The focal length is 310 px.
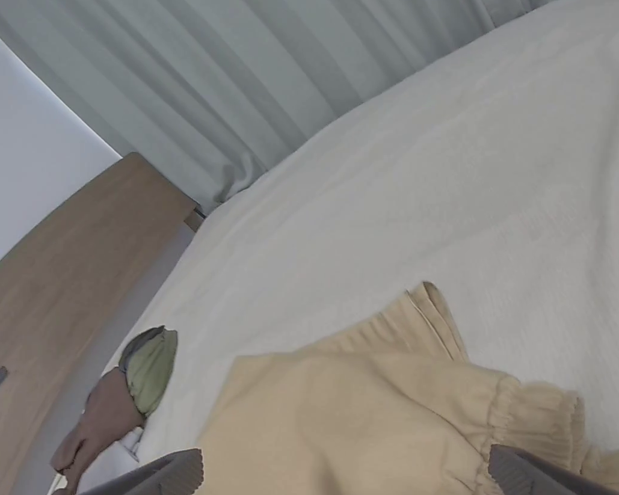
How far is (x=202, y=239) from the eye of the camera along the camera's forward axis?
1078mm

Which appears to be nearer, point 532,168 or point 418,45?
point 532,168

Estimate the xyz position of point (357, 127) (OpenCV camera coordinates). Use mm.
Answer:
(117, -305, 775)

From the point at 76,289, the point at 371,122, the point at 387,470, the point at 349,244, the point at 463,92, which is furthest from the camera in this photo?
the point at 76,289

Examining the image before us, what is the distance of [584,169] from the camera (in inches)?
6.89

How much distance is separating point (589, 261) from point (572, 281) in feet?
0.051

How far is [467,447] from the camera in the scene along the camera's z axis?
0.088m

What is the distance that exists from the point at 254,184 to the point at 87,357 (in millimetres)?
838

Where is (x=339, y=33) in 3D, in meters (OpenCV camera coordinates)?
(0.082, -0.703, 0.934)

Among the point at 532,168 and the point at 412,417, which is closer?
the point at 412,417

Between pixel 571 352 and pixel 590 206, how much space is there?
103 millimetres

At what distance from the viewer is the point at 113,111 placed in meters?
1.186

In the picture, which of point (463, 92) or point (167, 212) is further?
point (167, 212)

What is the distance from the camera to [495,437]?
85 millimetres

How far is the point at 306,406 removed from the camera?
16.4 cm

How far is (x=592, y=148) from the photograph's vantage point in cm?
18.3

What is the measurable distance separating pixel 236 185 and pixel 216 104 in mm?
342

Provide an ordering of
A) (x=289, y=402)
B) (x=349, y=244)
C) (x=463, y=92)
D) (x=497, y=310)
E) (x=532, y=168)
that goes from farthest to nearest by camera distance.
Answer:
(x=463, y=92)
(x=349, y=244)
(x=532, y=168)
(x=289, y=402)
(x=497, y=310)

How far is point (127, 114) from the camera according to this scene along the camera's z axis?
3.929ft

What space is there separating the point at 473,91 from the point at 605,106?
10.51 inches

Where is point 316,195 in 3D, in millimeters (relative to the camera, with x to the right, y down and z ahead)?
(12, -91, 554)

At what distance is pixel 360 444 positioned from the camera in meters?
0.120

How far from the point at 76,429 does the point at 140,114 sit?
3.874ft
